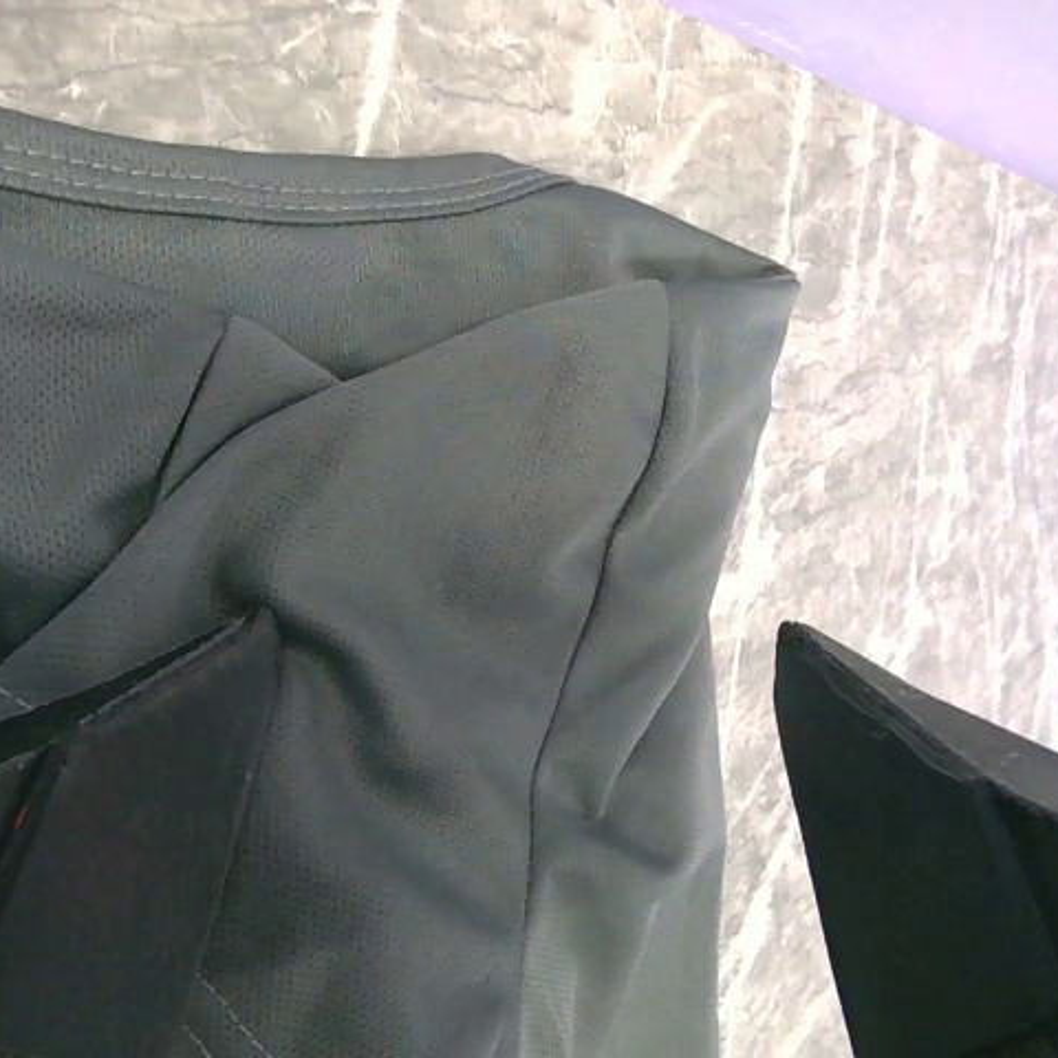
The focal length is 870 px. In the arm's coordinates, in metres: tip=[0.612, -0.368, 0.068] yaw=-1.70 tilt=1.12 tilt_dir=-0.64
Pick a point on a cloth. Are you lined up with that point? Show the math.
Cloth: pixel (450, 510)
Spot straight below the gripper: (445, 628)
Gap right in the image ≈ -0.002 m
Gap up in the image ≈ 0.023 m
Image right, in the arm's axes = (cos(yaw), sin(yaw)) = (cos(-1.70), sin(-1.70)) = (-0.129, -0.992)
Image up, in the arm's axes = (-sin(yaw), cos(yaw)) = (0.992, -0.129)
Move = gap right * image right + gap up * image up = -0.002 * (-0.129, -0.992) + 0.023 * (0.992, -0.129) = (0.023, -0.001) m
New position = tip + move = (0.612, -0.368) + (0.023, -0.001) = (0.635, -0.369) m
Length of the move = sqrt(0.023^2 + (-0.001)^2) = 0.023 m
Lined up (within 0.02 m)? 0.023 >= 0.02, so no
